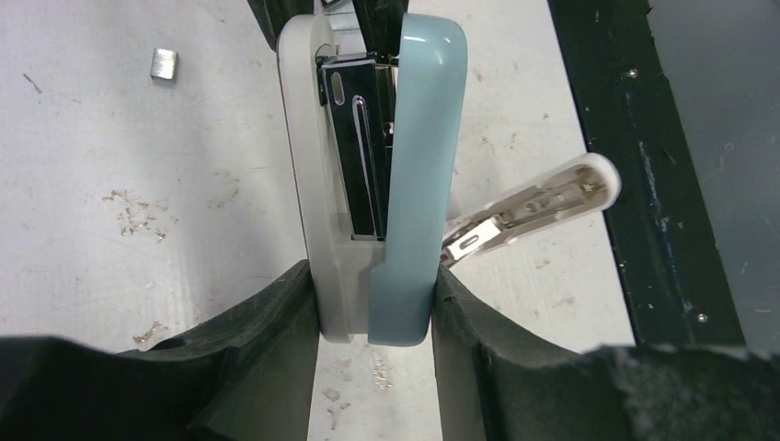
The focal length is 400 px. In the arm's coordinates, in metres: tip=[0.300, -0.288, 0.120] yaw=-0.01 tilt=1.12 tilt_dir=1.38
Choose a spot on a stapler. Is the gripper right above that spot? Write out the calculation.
Stapler: at (374, 89)
Spot straight below the gripper: (374, 270)
Offset right in the picture ≈ -0.019 m
Offset up in the picture ≈ 0.041 m
Picture right, in the arm's axes = (cos(yaw), sin(yaw)) = (cos(-0.01), sin(-0.01)) = (1.000, -0.010)
Picture up, in the arm's axes = (-sin(yaw), cos(yaw)) = (0.010, 1.000)
Move = offset right * picture right + offset up * picture up = -0.019 * (1.000, -0.010) + 0.041 * (0.010, 1.000) = (-0.019, 0.041) m
New position = tip + move = (0.300, -0.288) + (-0.019, 0.041) = (0.281, -0.247) m
Length of the move = sqrt((-0.019)^2 + 0.041^2) = 0.045 m
Lined up (within 0.02 m)? 0.045 >= 0.02, so no
